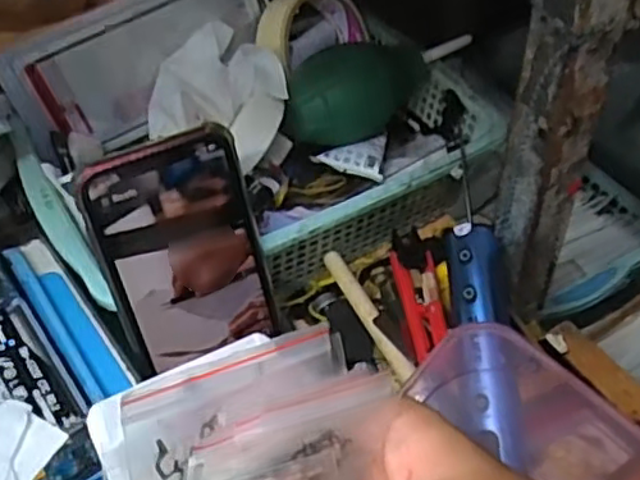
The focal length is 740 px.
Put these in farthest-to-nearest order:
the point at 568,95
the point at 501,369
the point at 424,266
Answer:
the point at 424,266 → the point at 501,369 → the point at 568,95

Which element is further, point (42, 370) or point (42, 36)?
point (42, 36)

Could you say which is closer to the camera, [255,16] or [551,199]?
[551,199]

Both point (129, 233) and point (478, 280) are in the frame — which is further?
point (478, 280)

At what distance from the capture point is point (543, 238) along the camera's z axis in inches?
15.51

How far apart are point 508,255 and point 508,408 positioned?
0.291 feet

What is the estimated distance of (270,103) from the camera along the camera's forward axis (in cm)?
43.6

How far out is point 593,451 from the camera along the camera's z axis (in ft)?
1.243

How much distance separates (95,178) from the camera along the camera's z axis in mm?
330

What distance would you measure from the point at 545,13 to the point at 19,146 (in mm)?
310

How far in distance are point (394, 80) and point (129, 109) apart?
17.5 cm

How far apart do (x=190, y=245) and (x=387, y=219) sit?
0.138m

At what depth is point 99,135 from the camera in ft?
1.619

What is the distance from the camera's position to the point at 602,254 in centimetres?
59.4

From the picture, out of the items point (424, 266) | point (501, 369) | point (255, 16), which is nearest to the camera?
point (501, 369)

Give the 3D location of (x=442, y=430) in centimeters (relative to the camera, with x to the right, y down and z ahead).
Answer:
(4.5, 7.0, 27.2)

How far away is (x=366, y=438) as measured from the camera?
27.9 cm

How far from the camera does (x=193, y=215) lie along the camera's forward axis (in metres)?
0.356

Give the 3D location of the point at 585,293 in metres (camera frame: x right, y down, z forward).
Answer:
(0.208, 0.042, 0.575)

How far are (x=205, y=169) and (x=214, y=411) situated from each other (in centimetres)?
14.2

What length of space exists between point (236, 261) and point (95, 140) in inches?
6.84

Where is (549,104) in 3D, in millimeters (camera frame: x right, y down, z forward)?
(104, -61, 333)

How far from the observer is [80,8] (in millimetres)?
455
